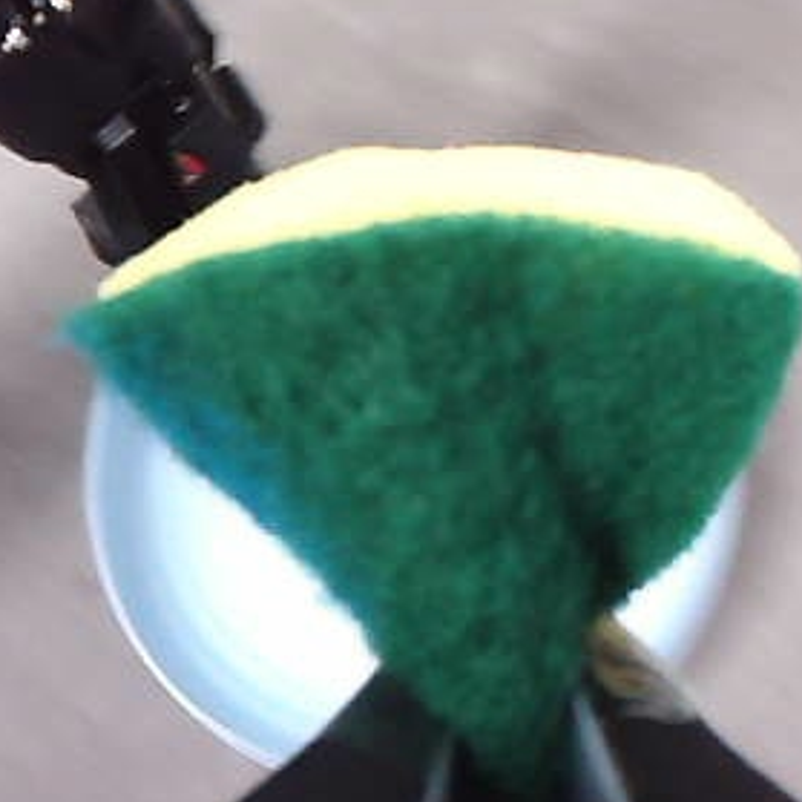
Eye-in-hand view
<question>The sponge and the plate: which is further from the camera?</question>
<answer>The plate</answer>
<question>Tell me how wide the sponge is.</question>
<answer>4.5 cm</answer>
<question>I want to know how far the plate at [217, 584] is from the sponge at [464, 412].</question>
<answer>37.9 cm</answer>
